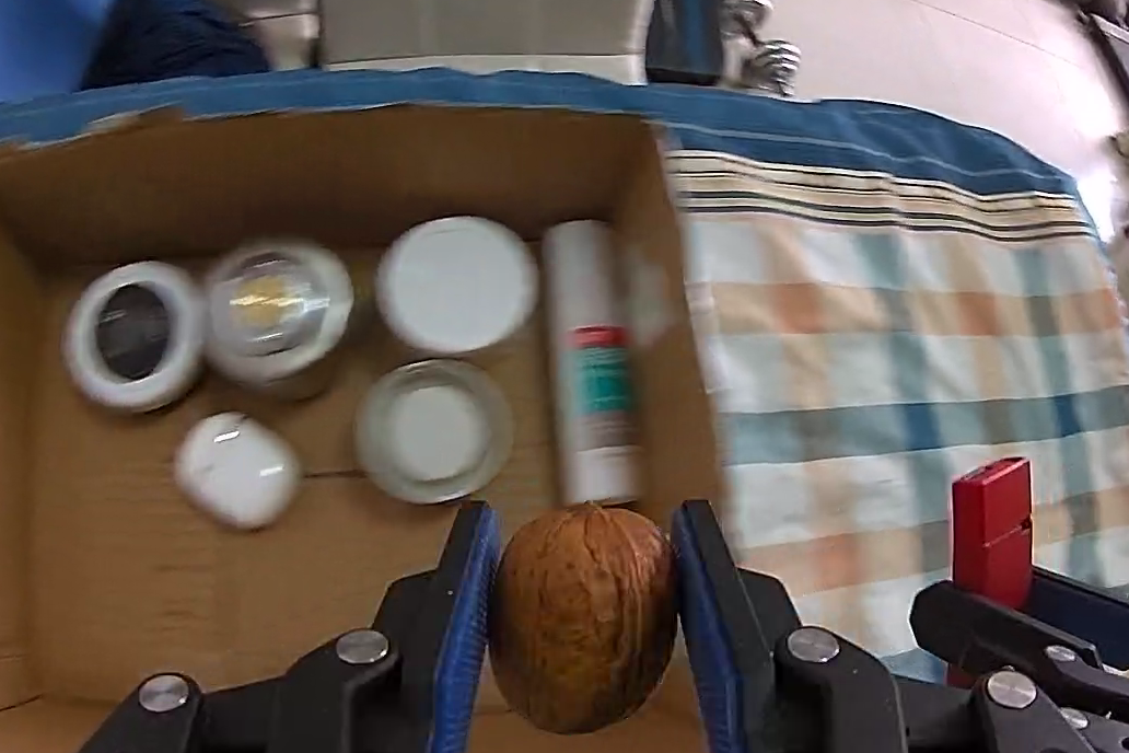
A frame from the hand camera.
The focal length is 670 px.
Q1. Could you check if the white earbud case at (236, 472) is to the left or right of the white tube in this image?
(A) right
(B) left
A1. B

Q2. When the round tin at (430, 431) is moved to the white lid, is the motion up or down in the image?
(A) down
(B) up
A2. B

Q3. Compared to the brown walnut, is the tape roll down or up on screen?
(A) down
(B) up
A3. B

